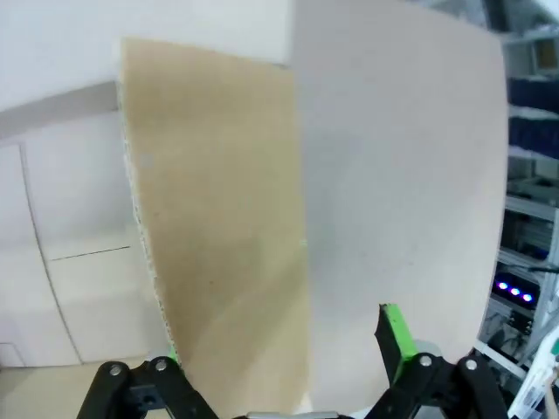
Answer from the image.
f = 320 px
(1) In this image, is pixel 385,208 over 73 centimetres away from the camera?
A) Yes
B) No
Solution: B
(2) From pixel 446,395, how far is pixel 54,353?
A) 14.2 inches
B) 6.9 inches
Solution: A
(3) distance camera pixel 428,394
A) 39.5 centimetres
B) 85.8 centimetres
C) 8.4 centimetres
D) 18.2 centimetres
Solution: C
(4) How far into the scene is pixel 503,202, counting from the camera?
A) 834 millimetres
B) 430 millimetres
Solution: B
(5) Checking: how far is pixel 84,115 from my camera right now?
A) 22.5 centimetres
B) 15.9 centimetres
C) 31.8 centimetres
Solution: A
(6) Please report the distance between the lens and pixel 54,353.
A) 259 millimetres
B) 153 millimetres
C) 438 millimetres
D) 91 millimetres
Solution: A
